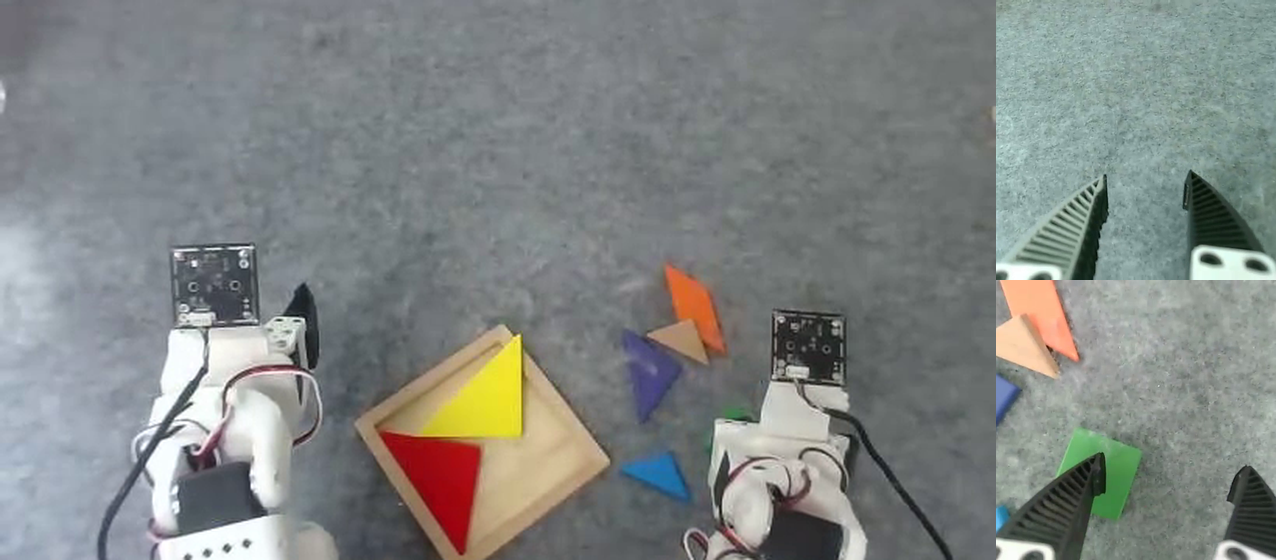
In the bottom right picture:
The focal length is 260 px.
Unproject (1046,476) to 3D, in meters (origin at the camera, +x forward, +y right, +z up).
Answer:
(0.135, -0.046, -0.029)

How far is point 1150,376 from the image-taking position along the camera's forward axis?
143 mm

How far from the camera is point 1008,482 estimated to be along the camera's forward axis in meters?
0.133

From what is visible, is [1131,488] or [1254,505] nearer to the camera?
[1254,505]

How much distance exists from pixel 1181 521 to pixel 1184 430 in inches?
1.83

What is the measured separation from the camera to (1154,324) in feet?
0.480

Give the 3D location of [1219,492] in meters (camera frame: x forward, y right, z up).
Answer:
(0.145, 0.044, -0.038)

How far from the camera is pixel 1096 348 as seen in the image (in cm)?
14.3

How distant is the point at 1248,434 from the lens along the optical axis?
14.7 cm

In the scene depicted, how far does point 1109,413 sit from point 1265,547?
88 millimetres

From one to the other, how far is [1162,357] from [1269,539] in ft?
0.318

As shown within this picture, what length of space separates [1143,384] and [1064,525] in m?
0.083

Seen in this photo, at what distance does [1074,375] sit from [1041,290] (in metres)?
0.047

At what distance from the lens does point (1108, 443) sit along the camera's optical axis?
0.132 meters

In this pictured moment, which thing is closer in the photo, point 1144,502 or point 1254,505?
point 1254,505

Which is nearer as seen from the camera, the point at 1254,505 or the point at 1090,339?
the point at 1254,505

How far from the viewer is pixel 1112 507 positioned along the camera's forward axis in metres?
0.131

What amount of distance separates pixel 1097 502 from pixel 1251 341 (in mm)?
119

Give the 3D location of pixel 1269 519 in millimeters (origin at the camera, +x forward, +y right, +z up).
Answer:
(92, 44, -33)

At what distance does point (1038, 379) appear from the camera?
0.453 ft

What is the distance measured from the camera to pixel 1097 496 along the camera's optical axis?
130mm
